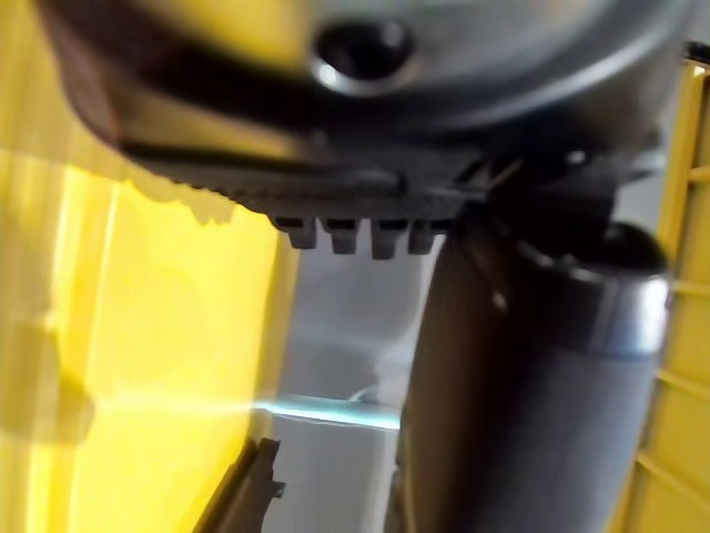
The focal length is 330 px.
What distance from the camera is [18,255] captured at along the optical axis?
3.99 inches

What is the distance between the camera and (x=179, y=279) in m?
0.185

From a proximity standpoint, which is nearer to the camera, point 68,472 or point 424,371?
point 424,371

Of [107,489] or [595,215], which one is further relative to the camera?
[107,489]

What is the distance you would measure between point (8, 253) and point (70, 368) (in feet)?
0.148

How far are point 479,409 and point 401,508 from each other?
46 millimetres

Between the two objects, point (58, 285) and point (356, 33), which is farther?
point (58, 285)

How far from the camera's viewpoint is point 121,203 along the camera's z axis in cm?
13.2

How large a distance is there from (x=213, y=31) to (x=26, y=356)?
5.08 inches

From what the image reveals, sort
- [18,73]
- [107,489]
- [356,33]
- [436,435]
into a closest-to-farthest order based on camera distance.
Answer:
1. [356,33]
2. [436,435]
3. [18,73]
4. [107,489]

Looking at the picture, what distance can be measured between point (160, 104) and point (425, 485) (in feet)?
0.257

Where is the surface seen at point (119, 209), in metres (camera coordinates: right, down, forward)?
(-0.099, -0.029, 0.130)

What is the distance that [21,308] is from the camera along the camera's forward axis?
105 mm

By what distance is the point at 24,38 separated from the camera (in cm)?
9.0

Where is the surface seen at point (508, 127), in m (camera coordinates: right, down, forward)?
(0.019, -0.022, 0.046)

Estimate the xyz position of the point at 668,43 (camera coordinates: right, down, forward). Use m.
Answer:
(0.037, -0.030, 0.040)

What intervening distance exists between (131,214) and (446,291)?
0.140 m

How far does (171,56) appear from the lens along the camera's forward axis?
1.63 inches

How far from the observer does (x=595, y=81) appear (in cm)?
4.3

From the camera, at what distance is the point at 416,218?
0.247 feet

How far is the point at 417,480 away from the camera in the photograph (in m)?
0.069

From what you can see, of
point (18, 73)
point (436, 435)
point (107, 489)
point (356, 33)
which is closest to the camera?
point (356, 33)

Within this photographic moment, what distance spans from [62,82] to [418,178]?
0.178 feet
